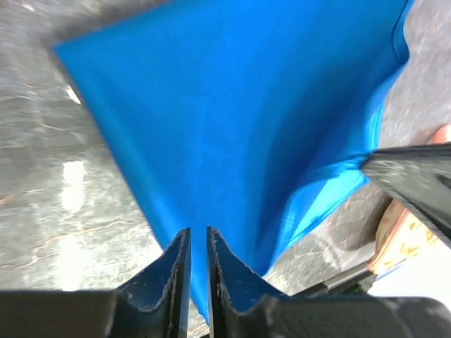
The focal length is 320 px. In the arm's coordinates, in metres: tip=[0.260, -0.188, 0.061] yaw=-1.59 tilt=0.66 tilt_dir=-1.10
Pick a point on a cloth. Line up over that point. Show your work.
Cloth: at (237, 109)
Going straight down, the gripper lands at: (147, 187)
Gap right in the image ≈ 0.065 m
Gap up in the image ≈ 0.034 m
Image right, in the arm's axes = (cos(yaw), sin(yaw)) = (cos(-1.59), sin(-1.59)) = (-0.019, -1.000)
Image up, in the arm's axes = (-sin(yaw), cos(yaw)) = (1.000, -0.019)
Move = gap right × image right + gap up × image up = 0.065 × (-0.019, -1.000) + 0.034 × (1.000, -0.019) = (0.033, -0.066) m
New position = tip + move = (0.260, -0.188) + (0.033, -0.066) = (0.293, -0.254) m
Length of the move = √(0.033² + (-0.066)²) = 0.074 m
Lined up before the move (within 0.02 m)? 0.074 ≥ 0.02, so no
